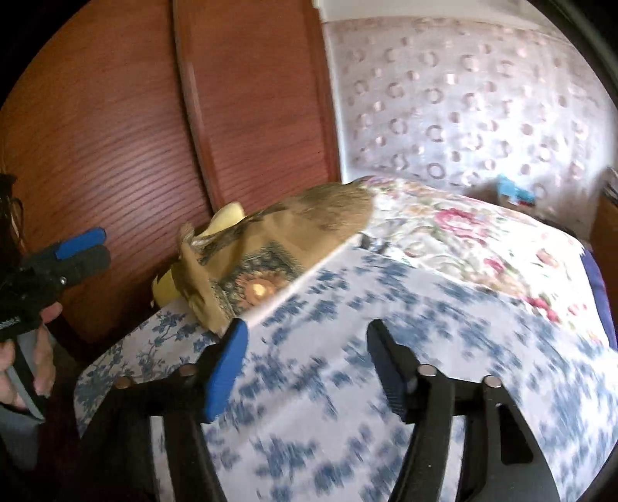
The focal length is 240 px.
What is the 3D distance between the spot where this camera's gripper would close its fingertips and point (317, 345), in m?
0.071

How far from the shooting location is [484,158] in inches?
45.84

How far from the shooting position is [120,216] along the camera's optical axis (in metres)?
0.517

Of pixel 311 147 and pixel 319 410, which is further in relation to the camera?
pixel 311 147

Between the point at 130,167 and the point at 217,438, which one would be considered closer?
the point at 217,438

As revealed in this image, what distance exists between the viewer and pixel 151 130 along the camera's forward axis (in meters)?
0.495

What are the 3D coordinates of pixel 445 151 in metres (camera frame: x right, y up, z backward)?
(0.965, 0.791, -1.329)

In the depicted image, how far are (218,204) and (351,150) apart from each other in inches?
57.20

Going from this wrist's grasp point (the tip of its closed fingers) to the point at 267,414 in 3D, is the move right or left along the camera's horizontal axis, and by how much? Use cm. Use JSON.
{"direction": "left", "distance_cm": 3.0}

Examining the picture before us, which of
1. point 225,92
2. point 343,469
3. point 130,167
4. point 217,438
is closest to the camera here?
point 343,469

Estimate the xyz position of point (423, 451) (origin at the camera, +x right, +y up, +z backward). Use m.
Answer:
(0.027, -0.044, -0.038)

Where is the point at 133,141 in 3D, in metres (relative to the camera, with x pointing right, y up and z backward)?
(-0.483, 0.343, -0.468)

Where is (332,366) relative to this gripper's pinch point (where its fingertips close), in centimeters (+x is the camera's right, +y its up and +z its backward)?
(1.9, -4.3, -4.6)

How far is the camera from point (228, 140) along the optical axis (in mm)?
680

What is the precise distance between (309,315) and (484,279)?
1.875 ft

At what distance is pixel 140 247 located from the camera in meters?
0.595

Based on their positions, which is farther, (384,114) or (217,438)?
(384,114)

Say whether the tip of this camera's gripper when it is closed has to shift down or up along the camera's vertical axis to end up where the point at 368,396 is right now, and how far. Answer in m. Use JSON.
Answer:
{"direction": "down", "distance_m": 0.058}

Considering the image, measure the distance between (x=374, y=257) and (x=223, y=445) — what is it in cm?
25.0

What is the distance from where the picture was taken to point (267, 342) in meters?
0.201

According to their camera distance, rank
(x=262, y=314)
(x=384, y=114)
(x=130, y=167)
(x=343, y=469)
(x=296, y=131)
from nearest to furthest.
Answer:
1. (x=343, y=469)
2. (x=262, y=314)
3. (x=130, y=167)
4. (x=296, y=131)
5. (x=384, y=114)

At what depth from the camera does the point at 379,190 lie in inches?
40.75

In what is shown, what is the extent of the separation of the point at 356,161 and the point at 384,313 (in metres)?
1.889

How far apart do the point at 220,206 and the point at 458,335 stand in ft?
2.489

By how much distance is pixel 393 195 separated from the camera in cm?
98.7

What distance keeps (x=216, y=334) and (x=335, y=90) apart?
2.009 meters

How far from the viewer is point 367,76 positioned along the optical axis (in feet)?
4.369
